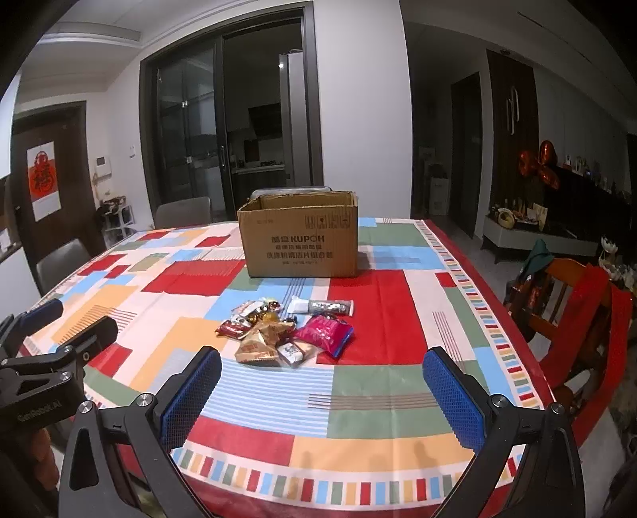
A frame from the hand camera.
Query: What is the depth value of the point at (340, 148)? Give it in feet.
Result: 4.7
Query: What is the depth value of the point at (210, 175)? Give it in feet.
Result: 5.6
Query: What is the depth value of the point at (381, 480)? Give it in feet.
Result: 0.6
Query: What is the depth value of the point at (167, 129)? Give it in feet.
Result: 5.0
